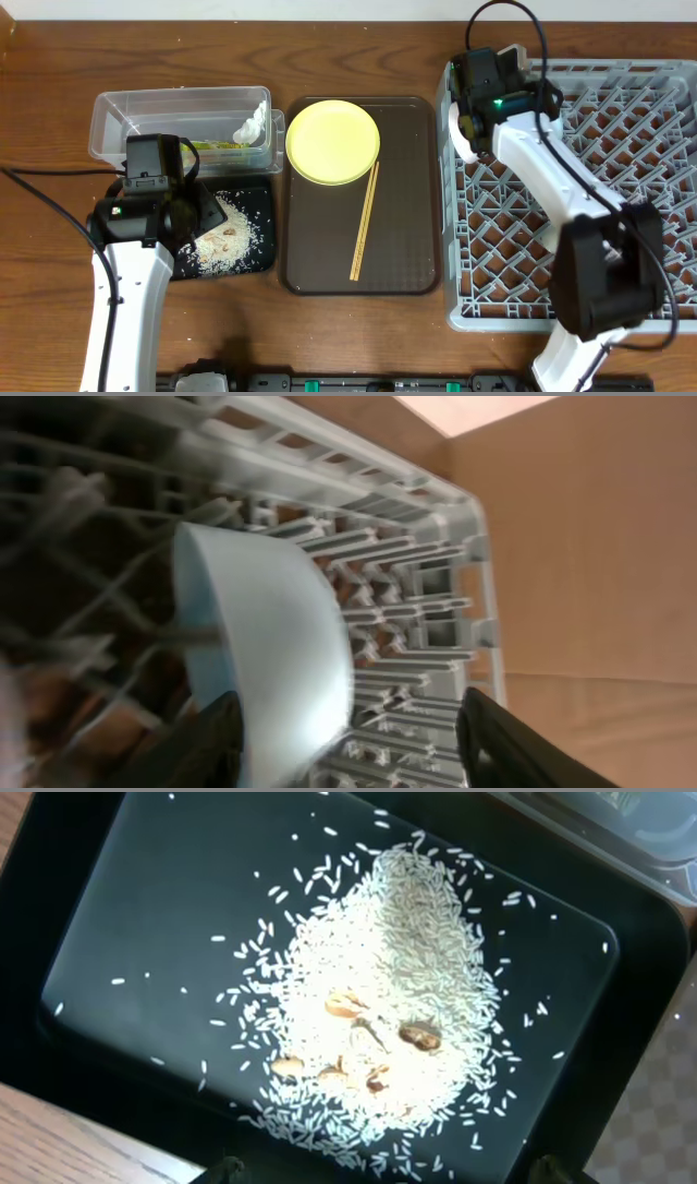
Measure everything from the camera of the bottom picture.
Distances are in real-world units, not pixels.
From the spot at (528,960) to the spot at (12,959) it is 0.24 m.
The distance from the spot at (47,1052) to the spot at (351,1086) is 0.14 m.
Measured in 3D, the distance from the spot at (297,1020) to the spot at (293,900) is 0.06 m.
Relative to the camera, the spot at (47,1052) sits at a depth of 0.24 m.
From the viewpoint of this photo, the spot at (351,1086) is 0.25 m away.
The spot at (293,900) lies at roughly 0.24 m from the camera.
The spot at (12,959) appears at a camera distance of 0.23 m.
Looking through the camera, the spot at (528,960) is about 0.24 m away.
